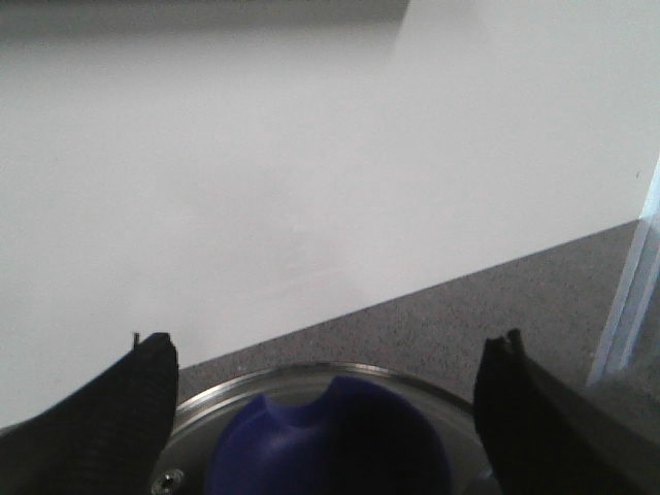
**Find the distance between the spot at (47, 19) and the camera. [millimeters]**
The camera is 287 millimeters from the spot at (47, 19).

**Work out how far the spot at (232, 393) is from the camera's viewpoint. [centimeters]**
Maybe 20.5 centimeters.

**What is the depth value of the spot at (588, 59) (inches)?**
It's about 19.6 inches away.

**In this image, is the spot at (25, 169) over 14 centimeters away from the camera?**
yes

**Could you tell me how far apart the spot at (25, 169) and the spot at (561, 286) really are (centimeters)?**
It comes to 48.1 centimeters.

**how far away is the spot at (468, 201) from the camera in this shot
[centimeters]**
I'd say 50.8 centimeters.

